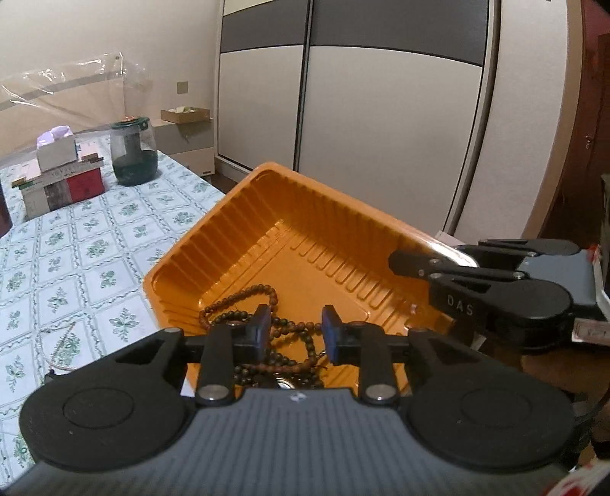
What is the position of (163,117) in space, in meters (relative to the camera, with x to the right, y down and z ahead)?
(-0.899, -0.828, 1.621)

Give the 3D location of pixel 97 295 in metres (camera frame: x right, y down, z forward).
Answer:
(-0.272, 0.073, 0.310)

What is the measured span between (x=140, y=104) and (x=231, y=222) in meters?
1.799

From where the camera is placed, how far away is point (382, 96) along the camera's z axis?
1056 millimetres

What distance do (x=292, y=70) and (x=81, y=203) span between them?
1.243 meters

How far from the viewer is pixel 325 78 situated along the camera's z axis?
122.0 cm

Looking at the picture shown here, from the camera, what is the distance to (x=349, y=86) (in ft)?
3.772

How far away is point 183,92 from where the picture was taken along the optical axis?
1.755 metres

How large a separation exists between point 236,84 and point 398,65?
1.166 metres

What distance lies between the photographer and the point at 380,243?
237 millimetres

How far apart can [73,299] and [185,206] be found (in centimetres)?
30.5

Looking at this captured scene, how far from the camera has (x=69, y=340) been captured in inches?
9.51

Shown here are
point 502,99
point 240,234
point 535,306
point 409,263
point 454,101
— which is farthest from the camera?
point 454,101

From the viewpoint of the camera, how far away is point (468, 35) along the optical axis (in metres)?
0.681

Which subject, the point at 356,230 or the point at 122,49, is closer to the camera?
the point at 356,230

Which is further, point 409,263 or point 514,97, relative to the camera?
point 514,97

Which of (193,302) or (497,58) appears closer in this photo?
(193,302)

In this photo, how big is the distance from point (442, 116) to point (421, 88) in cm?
14.3

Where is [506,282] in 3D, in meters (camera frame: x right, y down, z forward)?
(0.109, 0.022, 0.118)

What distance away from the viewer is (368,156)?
1225 mm

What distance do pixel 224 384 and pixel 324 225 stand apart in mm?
243

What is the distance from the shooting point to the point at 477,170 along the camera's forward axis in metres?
0.885

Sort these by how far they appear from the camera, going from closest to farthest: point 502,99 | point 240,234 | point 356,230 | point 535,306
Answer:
1. point 535,306
2. point 356,230
3. point 240,234
4. point 502,99
